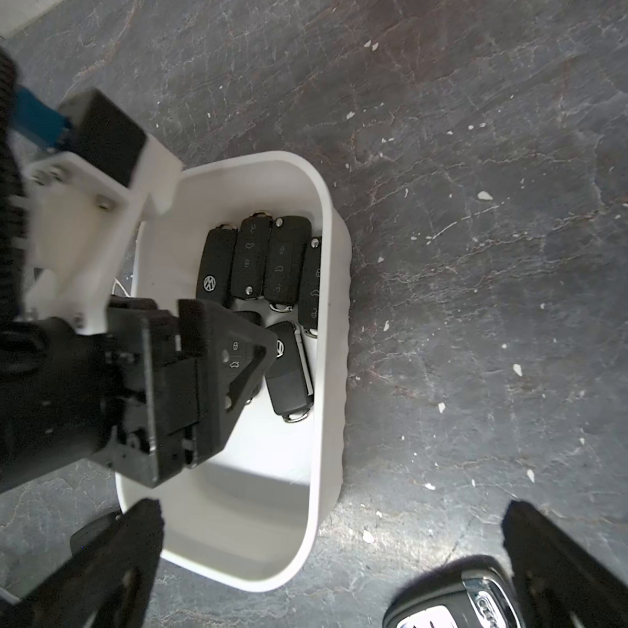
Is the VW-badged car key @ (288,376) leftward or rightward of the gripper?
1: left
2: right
1

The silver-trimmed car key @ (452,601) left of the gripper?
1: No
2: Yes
1

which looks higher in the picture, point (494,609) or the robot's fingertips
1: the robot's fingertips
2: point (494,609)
1

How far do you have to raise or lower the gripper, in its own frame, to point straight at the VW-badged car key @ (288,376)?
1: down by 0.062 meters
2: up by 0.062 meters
1

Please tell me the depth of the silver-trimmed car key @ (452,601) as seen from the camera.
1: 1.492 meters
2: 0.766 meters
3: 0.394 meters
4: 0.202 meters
4

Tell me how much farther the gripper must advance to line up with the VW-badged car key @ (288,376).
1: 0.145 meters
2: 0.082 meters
1

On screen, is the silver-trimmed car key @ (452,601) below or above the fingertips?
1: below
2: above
1

